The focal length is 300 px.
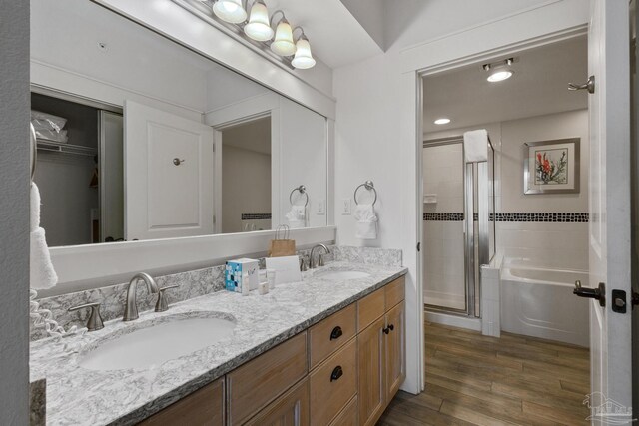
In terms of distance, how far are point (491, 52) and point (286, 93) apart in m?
1.20

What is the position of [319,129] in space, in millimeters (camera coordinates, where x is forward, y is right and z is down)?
(2150, -4, -608)

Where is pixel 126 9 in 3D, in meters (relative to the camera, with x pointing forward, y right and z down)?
(1.06, -0.69, -0.73)

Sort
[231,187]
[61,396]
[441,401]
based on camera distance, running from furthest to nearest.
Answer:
[441,401] > [231,187] > [61,396]

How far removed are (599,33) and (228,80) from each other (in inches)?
56.6

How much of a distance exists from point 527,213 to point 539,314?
4.46 feet

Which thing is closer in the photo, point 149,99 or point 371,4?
point 149,99

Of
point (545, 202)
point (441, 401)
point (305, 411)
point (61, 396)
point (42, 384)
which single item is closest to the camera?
point (42, 384)

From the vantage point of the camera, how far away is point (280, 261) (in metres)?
1.52

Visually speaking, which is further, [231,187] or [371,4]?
[371,4]

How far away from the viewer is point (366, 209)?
2.01 metres

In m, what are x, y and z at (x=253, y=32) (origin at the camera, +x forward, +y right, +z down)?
(1.44, -0.32, -0.88)

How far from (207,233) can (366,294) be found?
2.65 ft

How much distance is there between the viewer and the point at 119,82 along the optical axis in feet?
3.57

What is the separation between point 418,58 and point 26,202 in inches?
81.3

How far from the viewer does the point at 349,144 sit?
218 cm

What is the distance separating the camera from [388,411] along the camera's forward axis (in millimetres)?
1750

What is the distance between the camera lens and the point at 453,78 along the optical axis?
2.46 m

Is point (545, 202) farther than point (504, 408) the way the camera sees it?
Yes

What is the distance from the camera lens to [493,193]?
3.74 metres

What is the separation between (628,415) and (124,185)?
65.2 inches

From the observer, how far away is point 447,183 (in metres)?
3.58

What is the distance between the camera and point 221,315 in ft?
3.48
